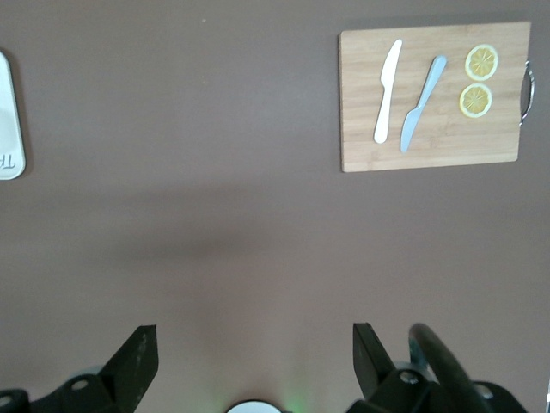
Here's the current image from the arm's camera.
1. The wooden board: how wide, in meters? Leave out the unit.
0.325
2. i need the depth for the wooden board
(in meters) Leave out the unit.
0.603
